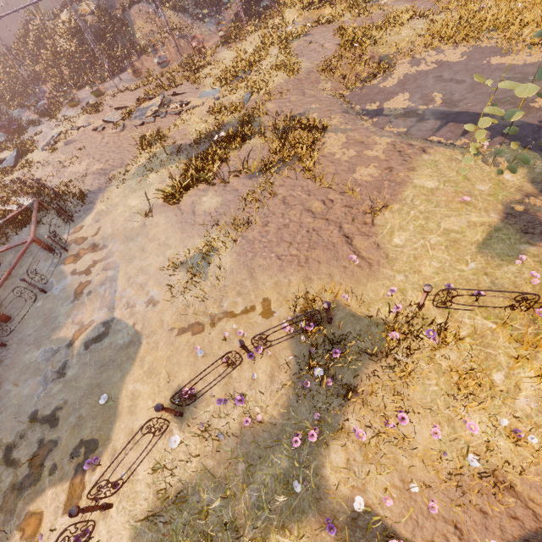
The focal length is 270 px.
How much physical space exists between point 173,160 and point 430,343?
1275 cm

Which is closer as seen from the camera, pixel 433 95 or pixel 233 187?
pixel 233 187

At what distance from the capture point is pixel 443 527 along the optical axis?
4.20 m

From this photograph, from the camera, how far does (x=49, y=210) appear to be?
1282 centimetres

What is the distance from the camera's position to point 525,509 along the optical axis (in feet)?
12.9

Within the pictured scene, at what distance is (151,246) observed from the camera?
9789 mm

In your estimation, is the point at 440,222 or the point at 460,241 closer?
the point at 460,241

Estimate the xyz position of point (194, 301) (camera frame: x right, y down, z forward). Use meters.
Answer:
(-2.21, 0.87, 7.82)

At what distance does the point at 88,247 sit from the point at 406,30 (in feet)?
64.9

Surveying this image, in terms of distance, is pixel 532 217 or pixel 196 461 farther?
pixel 532 217

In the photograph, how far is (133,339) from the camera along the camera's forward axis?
7.65 m

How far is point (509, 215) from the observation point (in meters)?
7.11

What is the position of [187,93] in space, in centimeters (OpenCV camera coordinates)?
(-568, -1207, 1844)

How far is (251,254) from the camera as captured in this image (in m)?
8.37

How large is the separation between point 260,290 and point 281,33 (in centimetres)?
1934

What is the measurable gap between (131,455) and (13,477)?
3.07 metres

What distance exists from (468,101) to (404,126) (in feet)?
8.78

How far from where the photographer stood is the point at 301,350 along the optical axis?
621cm

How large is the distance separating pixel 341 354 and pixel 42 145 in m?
25.5

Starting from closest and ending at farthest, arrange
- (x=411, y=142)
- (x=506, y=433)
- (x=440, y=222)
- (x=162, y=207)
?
1. (x=506, y=433)
2. (x=440, y=222)
3. (x=411, y=142)
4. (x=162, y=207)

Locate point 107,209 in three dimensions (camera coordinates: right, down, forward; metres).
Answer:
(-7.19, -2.71, 11.95)

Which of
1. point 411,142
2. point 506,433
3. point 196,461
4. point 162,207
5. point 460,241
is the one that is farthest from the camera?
point 162,207

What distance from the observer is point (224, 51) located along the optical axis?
2197 centimetres
